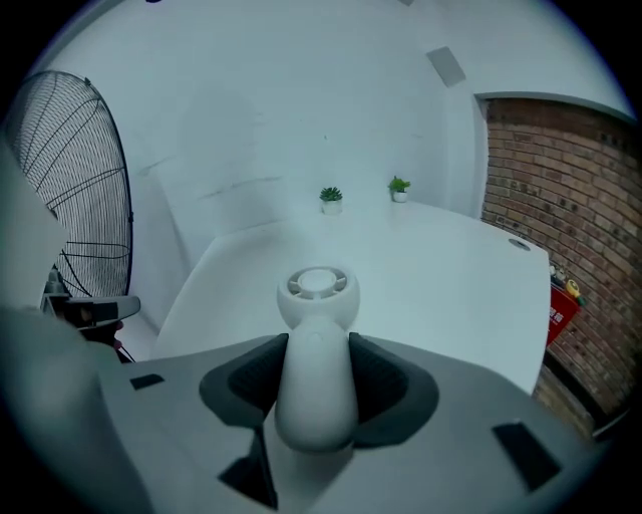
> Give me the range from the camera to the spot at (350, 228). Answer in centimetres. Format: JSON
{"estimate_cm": 35.8}
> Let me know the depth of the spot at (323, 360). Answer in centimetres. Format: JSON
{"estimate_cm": 8.2}
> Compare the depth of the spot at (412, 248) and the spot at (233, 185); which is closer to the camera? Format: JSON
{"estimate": "spot at (412, 248)"}
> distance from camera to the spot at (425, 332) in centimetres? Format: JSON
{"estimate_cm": 11.6}
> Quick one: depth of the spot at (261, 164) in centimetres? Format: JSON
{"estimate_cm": 38.9}
